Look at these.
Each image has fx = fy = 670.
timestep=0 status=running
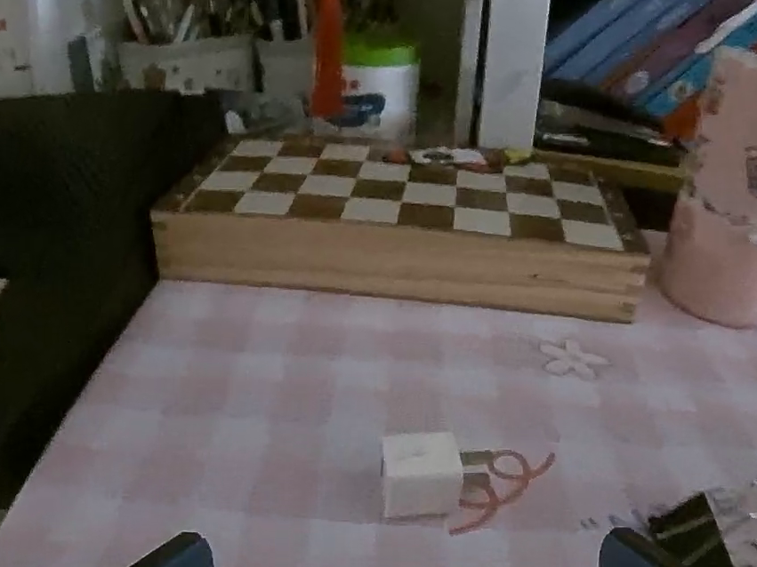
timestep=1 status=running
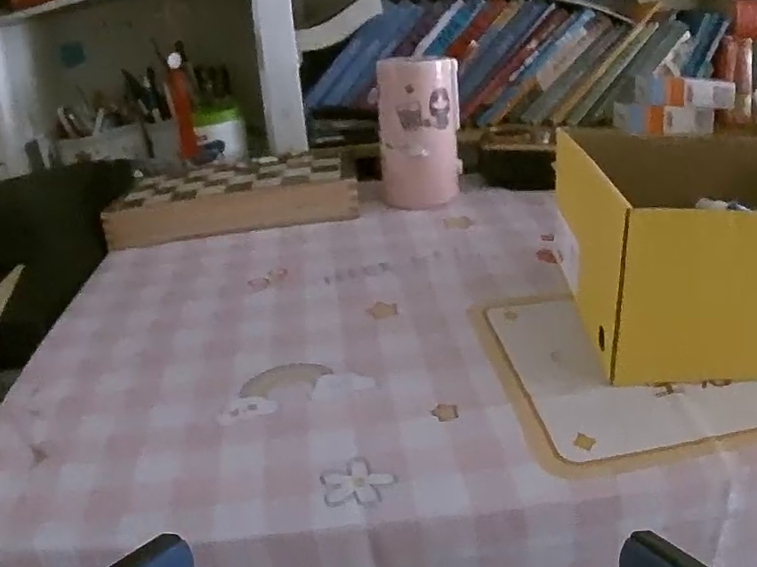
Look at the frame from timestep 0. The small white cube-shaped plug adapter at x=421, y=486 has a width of 3.0 centimetres.
